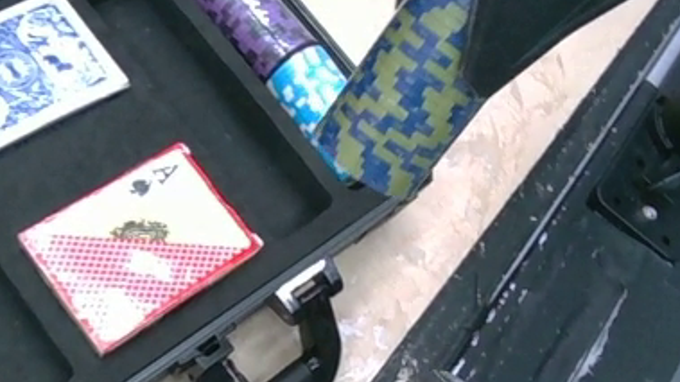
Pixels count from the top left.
The width across the red card deck works out to 9 centimetres.
The depth of the red card deck is 35 centimetres.
